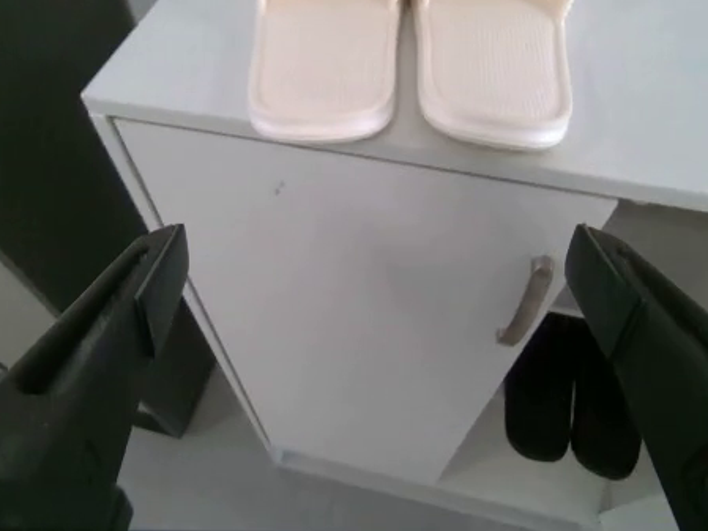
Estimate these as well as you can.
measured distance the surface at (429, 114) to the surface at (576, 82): 10.0 centimetres
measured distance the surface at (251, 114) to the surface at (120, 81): 9.1 centimetres
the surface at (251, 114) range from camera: 26.7 centimetres
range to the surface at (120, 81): 29.5 centimetres
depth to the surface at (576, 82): 29.5 centimetres
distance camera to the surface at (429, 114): 25.9 centimetres
